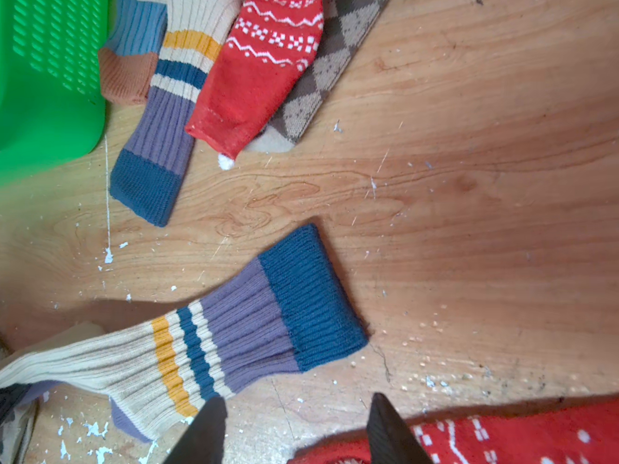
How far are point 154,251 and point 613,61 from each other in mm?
296

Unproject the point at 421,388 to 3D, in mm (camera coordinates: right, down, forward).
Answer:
(57, 75, 163)

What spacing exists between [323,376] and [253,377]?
47 mm

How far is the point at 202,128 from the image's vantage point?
7.92 inches

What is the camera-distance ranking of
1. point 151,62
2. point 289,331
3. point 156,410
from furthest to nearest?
point 151,62 > point 156,410 > point 289,331

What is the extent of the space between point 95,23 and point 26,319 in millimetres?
283

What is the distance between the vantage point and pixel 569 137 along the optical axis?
5.94 inches

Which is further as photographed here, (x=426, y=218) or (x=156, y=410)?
(x=156, y=410)

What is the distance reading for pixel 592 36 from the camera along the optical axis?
0.15 metres

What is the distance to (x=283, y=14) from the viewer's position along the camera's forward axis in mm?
209

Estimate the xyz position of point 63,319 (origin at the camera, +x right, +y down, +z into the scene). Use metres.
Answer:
(-0.234, 0.077, 0.287)

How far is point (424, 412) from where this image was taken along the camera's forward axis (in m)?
0.16

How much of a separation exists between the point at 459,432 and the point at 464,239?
85 mm

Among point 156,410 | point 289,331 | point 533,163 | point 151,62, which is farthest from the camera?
point 151,62

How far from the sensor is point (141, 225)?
26.0 centimetres

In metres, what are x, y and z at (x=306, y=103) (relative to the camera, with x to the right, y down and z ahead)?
(-0.002, -0.074, 0.194)

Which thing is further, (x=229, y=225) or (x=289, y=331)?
(x=229, y=225)

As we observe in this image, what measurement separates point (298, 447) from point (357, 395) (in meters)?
0.05

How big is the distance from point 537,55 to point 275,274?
0.17m

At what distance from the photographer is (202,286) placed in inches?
8.92

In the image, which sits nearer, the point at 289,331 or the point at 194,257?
the point at 289,331

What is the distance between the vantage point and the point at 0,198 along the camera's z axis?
36.1 centimetres

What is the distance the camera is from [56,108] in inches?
9.49
